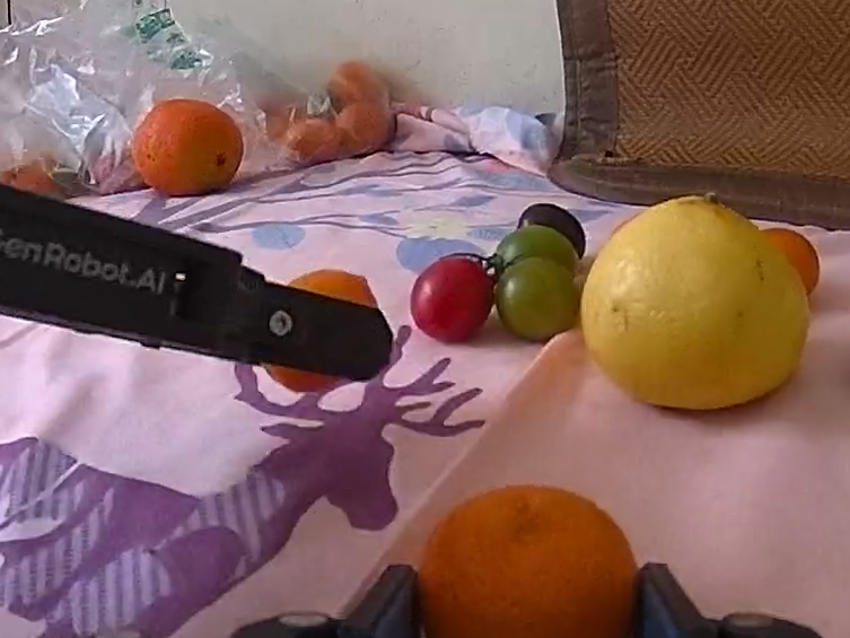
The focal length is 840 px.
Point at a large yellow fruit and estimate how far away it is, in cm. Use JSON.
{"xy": [695, 315], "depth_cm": 21.1}
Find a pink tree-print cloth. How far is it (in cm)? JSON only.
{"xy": [75, 482], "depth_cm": 21.9}
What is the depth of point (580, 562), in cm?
13.0
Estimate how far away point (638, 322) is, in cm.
21.7
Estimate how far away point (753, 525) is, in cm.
19.2
